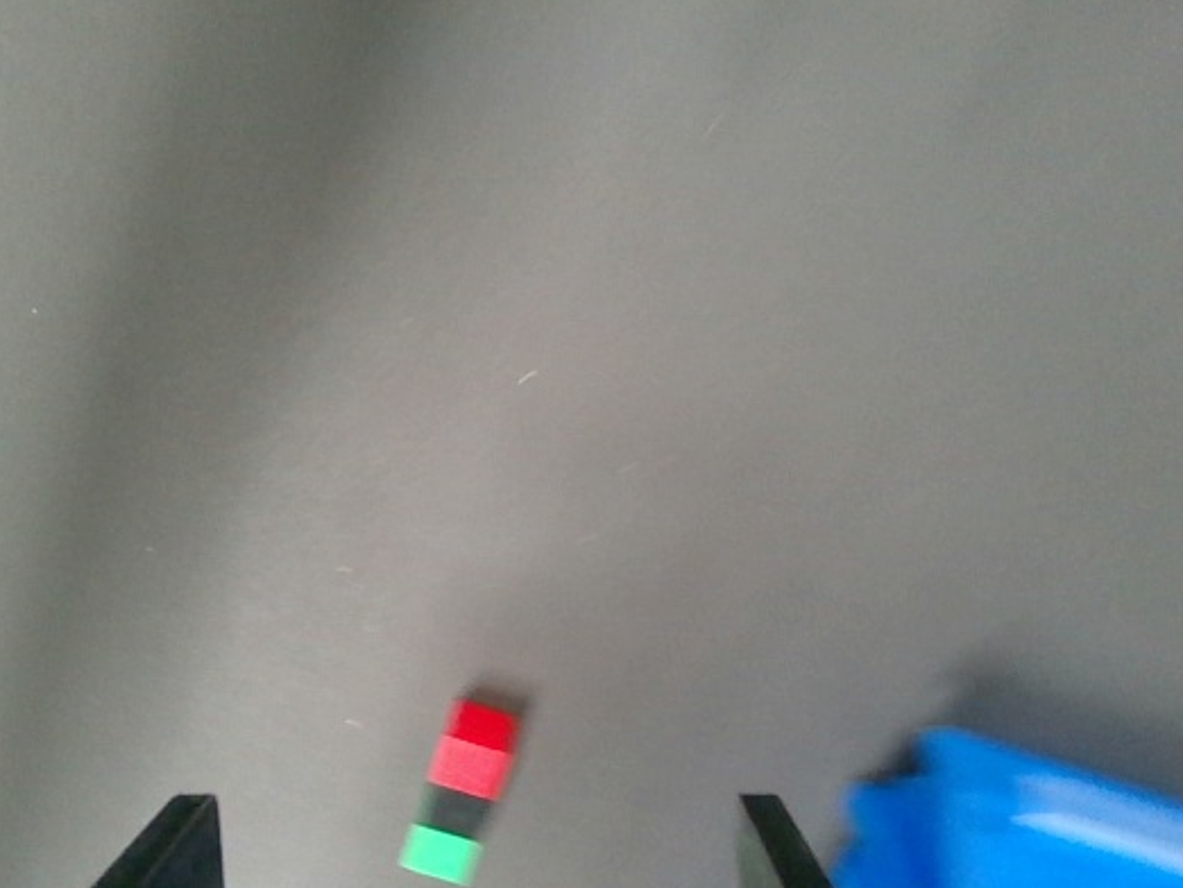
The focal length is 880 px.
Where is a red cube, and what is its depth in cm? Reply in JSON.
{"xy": [479, 739], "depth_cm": 48.6}
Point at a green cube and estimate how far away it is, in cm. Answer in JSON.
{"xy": [438, 855], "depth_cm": 50.7}
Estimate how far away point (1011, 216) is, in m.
0.393
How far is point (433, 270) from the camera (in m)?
0.413
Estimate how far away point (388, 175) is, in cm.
39.8
